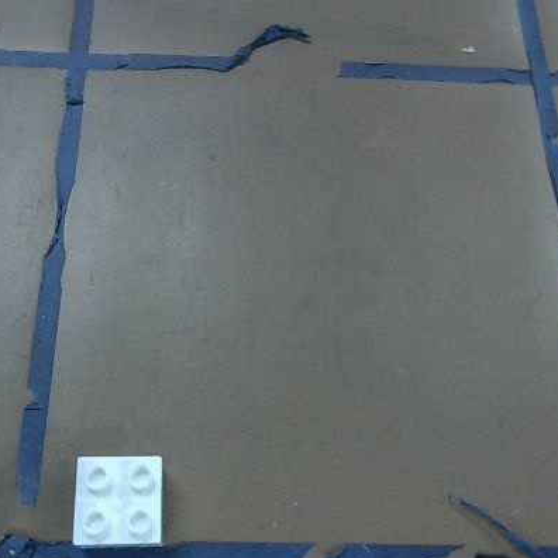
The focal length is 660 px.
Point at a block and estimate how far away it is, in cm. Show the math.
Position in the image: (116, 486)
Edge pixels: (116, 457), (116, 546)
Apparent span = 546 - 457 = 89 px
Real span: about 3.2 cm
Depth = focal length * real span / apparent span = 660 * 3.2 / 89 = 23.7 cm
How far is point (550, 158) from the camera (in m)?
0.32
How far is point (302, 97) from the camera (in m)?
0.33
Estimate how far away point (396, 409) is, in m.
0.28
